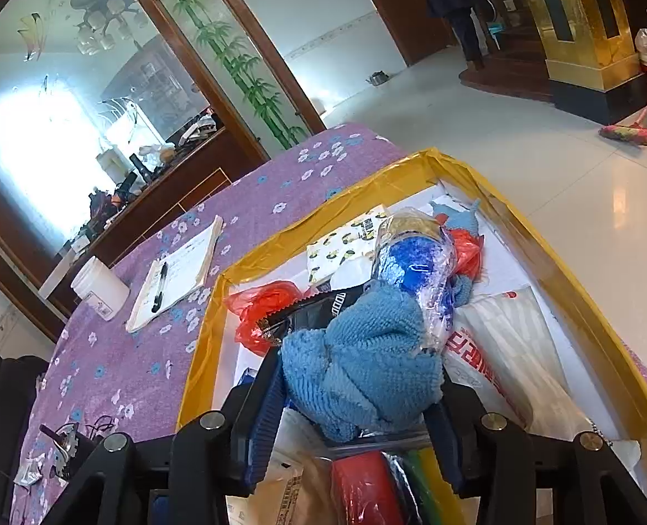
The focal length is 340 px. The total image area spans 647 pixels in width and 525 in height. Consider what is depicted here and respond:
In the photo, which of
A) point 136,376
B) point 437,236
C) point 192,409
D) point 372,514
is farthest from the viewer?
point 136,376

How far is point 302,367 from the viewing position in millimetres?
100

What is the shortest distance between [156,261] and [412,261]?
23.44 inches

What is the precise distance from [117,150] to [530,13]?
319.4cm

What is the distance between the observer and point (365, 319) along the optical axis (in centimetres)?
9.9

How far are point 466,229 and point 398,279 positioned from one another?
0.062 m

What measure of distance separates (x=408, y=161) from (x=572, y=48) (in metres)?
1.879

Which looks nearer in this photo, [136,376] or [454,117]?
[136,376]

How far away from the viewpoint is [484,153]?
169.3cm

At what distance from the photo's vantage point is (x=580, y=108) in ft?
4.537

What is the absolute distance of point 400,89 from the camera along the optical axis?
3.431 metres

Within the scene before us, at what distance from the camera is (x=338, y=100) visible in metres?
4.220

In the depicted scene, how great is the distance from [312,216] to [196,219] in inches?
17.57

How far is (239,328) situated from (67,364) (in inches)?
24.46

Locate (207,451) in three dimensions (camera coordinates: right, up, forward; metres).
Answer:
(-0.027, -0.043, 0.066)

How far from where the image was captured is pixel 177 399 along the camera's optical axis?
28.4 cm

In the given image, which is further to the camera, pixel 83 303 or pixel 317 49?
pixel 317 49

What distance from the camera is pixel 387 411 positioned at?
0.282 feet

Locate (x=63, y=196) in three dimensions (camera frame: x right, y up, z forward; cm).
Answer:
(-127.3, 32.2, 127.7)

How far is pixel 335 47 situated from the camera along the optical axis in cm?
386.1

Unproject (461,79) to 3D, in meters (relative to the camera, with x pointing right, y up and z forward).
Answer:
(1.257, 1.729, 2.656)

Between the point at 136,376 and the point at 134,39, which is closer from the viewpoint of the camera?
the point at 136,376

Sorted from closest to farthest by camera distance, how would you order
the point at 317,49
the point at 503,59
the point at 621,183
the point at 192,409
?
the point at 192,409, the point at 621,183, the point at 503,59, the point at 317,49
